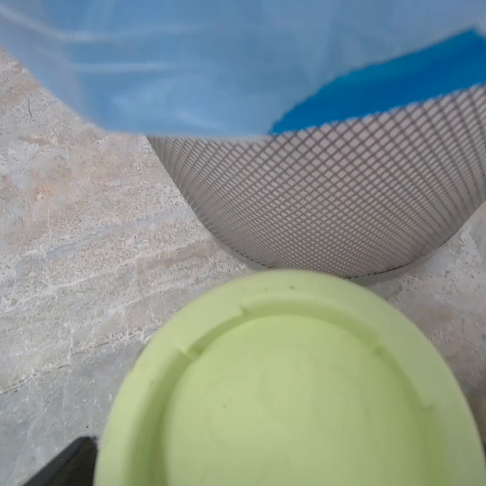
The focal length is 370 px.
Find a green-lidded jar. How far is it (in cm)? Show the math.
Location: (287, 372)
Opposite edges: (106, 423), (475, 423)
Apparent size = 475 - 106 = 369 px
Physical size ≈ 7.6 cm
Depth = focal length × physical size / apparent size = 370 × 7.6 / 369 = 7.6 cm
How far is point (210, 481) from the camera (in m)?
0.08
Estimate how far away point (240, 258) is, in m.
0.24
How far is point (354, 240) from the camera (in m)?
0.17
